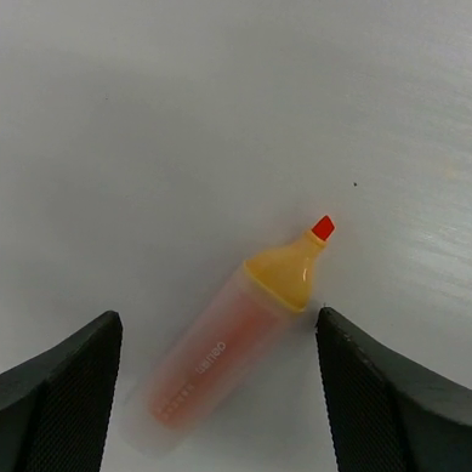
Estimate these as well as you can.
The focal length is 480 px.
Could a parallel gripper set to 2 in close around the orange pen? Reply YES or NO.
YES
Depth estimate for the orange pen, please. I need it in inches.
5.6 in
